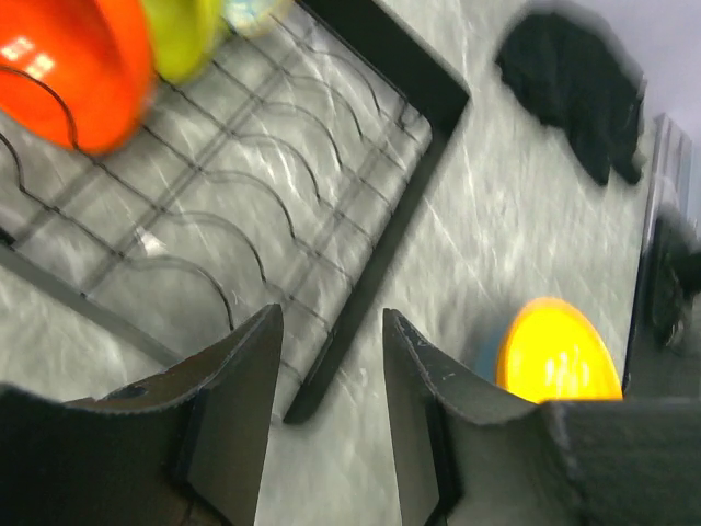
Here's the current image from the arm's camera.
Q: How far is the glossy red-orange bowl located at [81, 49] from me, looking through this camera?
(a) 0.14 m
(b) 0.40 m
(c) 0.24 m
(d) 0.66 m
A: c
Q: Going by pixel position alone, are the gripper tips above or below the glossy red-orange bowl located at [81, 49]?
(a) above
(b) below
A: b
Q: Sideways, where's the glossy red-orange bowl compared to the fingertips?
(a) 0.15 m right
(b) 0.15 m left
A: b
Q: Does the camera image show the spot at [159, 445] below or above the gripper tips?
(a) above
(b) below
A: b
